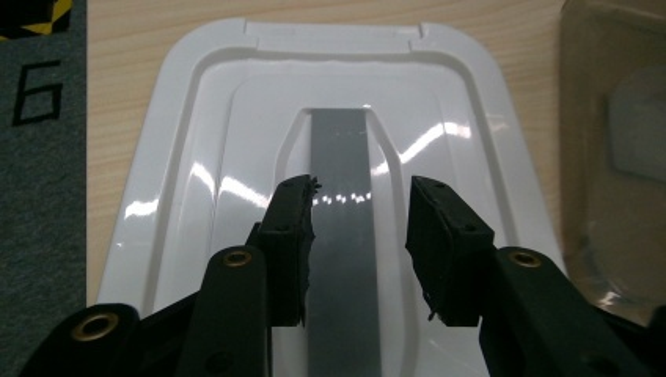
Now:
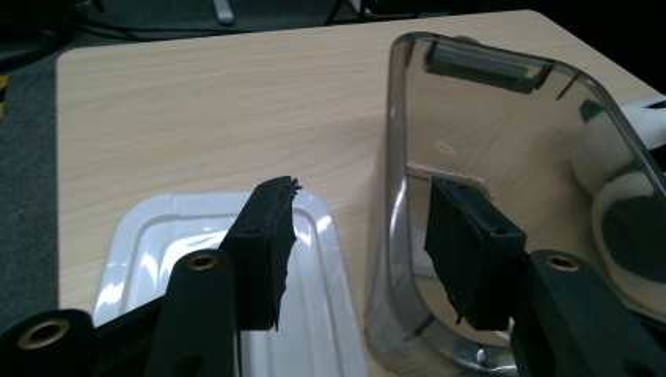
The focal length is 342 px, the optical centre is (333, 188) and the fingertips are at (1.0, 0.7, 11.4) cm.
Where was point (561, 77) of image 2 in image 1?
out of view
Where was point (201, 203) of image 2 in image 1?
[289, 36]
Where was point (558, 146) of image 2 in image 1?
out of view
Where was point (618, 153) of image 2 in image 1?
out of view
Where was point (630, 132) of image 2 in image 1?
out of view
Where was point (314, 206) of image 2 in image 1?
[472, 54]
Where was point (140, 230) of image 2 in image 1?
[198, 67]
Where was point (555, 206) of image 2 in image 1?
out of view
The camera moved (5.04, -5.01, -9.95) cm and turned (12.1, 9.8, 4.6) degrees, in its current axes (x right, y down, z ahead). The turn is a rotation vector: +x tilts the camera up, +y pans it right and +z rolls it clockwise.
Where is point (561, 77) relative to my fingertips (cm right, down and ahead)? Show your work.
Match in image 1: out of view, so can't triangulate
Depth: about 26.7 cm
Right of the camera: about 18.0 cm
Down from the camera: about -8.8 cm
Offset = (right, down, depth) - fingertips = (18.0, -8.8, 26.7) - (1.0, 0.7, 11.4) = (17.0, -9.5, 15.3) cm
Would the fingertips close on that exact spot? no
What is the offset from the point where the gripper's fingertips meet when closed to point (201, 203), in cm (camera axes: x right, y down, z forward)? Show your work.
Match in image 1: (289, 36)
Lens distortion: small
Corrected for the turn = (289, 36) rotated by (-12.1, -9.8, -4.6) degrees = (223, 118)
Shift in y = 118 - 203 = -85 px
Pixels from centre = 118 - 188 = -70 px
Depth = (focal length * move down - pixels from centre * move ahead) / shift = (342 * (-5.01) - (-70) * (-9.95)) / (-85) = (-1713.42 - 696.5) / (-85) = -2409.92 / (-85) = 28.4 cm
Right of the camera = (x - centre x) * depth / focal length = (201 - 333) * 28.4 / 342 = -11.0 cm
Down from the camera = (y - centre y) * depth / focal length = (203 - 188) * 28.4 / 342 = 1.2 cm
Offset = (right, down, depth) - fingertips = (-11.0, 1.2, 28.4) - (1.0, 0.7, 11.4) = (-12.0, 0.5, 17.0) cm
Would the fingertips close on that exact spot? no
